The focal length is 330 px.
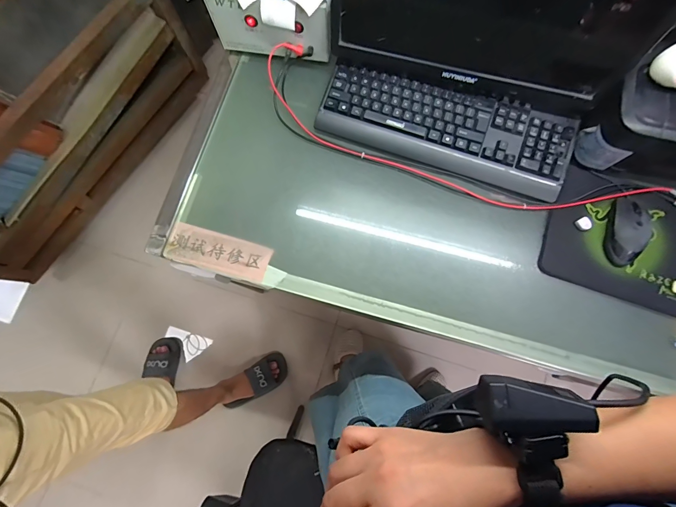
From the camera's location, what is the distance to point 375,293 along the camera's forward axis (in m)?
0.554

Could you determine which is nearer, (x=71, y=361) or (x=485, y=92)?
(x=485, y=92)

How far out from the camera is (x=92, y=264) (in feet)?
4.187

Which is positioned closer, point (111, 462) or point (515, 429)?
point (515, 429)

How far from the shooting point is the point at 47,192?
41.46 inches

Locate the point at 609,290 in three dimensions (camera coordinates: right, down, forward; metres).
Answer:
(0.448, 0.062, 0.541)

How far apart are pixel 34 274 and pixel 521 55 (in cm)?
177.1

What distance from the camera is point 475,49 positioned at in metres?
1.188

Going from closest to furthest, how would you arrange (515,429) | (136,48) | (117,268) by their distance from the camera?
(515,429) < (136,48) < (117,268)

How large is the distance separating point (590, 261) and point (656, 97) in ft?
0.820

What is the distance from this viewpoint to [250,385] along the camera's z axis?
112.6 centimetres

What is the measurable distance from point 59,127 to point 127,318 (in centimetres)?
71.4

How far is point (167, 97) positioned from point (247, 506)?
133.8 cm

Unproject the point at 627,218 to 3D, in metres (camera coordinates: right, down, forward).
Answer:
(0.467, -0.057, 0.529)

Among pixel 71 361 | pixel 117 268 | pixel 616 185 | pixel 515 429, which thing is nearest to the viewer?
pixel 515 429

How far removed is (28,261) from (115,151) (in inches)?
18.53

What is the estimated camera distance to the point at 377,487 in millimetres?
227

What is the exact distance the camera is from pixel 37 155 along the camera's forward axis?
103.0cm

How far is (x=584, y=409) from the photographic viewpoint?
0.217 metres

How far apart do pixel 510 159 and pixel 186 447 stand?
1.355 metres

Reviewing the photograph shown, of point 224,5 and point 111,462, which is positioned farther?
point 111,462

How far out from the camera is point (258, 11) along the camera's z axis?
529mm

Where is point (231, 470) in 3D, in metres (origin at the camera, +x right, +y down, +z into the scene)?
(-0.388, 0.789, 1.191)
